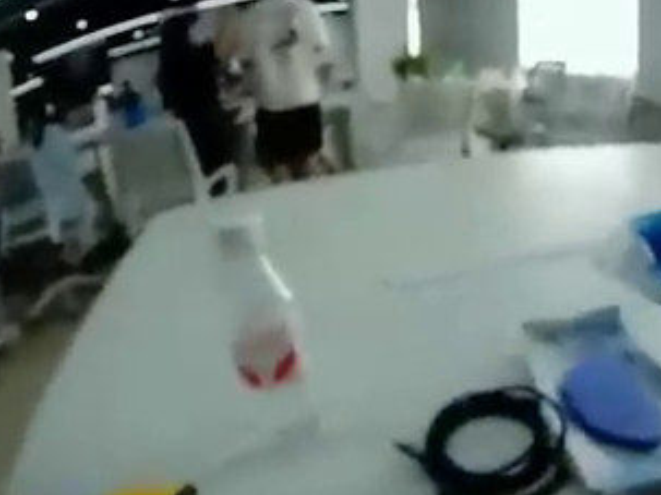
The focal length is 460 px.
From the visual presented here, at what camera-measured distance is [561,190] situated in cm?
79.7

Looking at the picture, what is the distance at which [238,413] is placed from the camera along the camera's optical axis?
0.381 meters

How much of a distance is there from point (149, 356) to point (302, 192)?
58.0 centimetres

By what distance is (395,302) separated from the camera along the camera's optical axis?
51.1cm

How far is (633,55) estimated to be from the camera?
2.604 meters

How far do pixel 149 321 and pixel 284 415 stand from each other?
289mm

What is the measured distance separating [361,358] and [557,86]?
2.816m

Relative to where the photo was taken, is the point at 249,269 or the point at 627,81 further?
the point at 627,81

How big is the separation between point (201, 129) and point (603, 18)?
3.001 m

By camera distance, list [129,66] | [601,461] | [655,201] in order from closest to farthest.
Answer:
[601,461], [655,201], [129,66]

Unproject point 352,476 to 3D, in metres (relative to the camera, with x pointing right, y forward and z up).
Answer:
(0.008, 0.296, -0.158)

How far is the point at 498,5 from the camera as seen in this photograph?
14.287ft

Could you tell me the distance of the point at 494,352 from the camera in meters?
0.393

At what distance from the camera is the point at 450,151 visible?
2.287 meters

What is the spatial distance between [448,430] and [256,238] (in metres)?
0.191

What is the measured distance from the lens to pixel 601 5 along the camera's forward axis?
2.830 m

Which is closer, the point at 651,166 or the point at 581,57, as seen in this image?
the point at 651,166

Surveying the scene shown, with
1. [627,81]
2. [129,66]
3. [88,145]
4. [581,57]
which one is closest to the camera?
[627,81]

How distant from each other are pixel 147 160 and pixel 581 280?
221.3cm

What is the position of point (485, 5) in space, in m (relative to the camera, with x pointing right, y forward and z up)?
(1.580, 4.615, 2.841)

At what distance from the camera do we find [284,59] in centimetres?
245.4

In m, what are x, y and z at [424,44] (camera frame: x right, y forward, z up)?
(1.224, 6.346, 3.037)

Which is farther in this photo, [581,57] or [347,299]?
[581,57]
